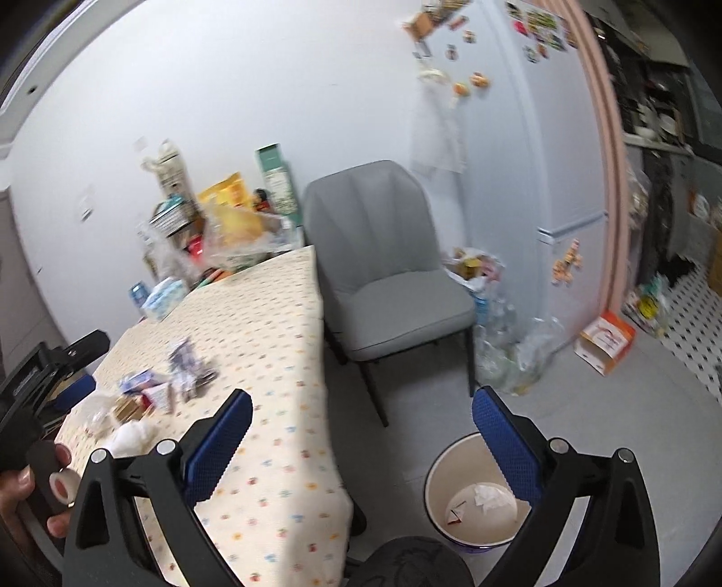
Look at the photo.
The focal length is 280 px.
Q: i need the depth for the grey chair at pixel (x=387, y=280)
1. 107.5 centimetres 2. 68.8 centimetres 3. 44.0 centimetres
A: 1. 107.5 centimetres
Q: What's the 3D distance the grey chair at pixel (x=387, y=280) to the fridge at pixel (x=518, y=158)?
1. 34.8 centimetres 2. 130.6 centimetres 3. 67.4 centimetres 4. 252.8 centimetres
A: 3. 67.4 centimetres
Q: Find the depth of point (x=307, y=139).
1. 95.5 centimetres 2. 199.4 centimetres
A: 1. 95.5 centimetres
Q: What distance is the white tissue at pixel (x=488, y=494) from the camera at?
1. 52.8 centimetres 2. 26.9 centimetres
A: 1. 52.8 centimetres
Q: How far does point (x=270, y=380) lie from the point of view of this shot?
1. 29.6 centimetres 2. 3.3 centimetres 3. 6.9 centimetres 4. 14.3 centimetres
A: 1. 29.6 centimetres
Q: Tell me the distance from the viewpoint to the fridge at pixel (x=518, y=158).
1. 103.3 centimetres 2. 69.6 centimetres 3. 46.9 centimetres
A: 2. 69.6 centimetres
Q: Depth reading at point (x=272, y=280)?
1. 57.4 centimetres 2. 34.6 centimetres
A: 1. 57.4 centimetres
